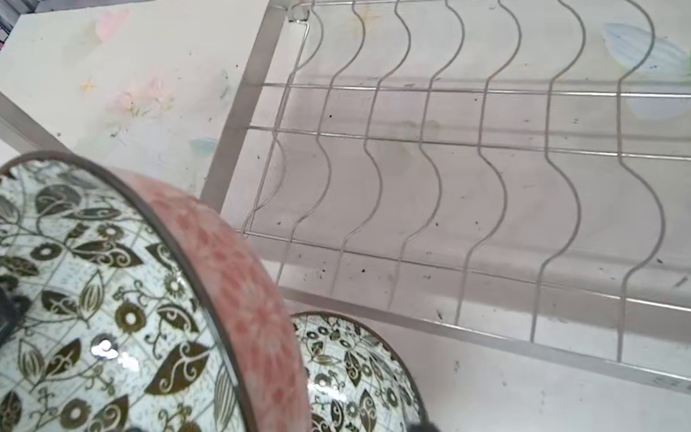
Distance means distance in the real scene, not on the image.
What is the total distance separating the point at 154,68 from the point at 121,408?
436 millimetres

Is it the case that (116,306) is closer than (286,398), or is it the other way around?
(286,398)

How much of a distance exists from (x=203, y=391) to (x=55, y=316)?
0.05 m

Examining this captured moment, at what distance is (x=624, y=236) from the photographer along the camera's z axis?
325 mm

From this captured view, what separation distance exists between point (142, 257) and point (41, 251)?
0.102ft

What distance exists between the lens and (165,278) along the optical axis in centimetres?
13.4

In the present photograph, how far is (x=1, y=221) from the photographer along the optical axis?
12.1 centimetres

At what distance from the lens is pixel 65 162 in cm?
9.8

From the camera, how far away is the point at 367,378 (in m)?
0.30

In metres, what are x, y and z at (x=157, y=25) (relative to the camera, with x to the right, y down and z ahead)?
(-0.224, -0.210, 0.531)

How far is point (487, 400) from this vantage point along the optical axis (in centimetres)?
31.0

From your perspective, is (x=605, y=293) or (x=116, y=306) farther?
(x=605, y=293)

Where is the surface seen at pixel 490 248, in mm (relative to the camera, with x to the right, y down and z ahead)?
(93, 19, 341)

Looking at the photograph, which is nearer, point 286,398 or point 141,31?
point 286,398

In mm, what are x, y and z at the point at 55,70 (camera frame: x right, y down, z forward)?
(-367, -170, 551)

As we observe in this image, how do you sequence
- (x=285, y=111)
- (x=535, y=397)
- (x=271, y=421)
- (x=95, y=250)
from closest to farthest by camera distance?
(x=271, y=421) → (x=95, y=250) → (x=535, y=397) → (x=285, y=111)

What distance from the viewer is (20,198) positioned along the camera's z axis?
0.379ft

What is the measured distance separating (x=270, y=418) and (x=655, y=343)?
0.931 ft

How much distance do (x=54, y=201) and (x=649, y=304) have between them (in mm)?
317

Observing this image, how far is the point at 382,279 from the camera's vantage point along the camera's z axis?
0.35 metres

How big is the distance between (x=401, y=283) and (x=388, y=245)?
1.07 inches

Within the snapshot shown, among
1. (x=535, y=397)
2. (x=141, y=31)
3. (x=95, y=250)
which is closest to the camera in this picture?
(x=95, y=250)

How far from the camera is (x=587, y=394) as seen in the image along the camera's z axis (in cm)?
30.0
